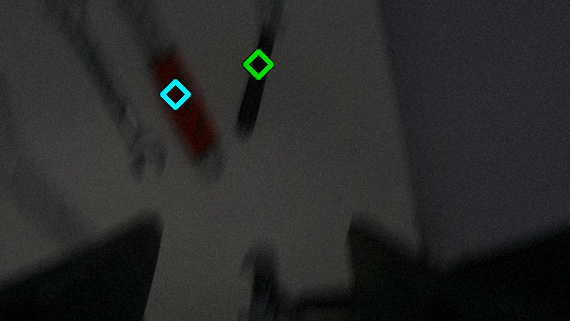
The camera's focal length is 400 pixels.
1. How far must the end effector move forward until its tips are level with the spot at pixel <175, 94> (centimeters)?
22.1
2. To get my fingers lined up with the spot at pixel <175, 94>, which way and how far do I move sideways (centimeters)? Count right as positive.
-8.4
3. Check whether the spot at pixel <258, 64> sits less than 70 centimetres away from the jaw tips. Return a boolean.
true
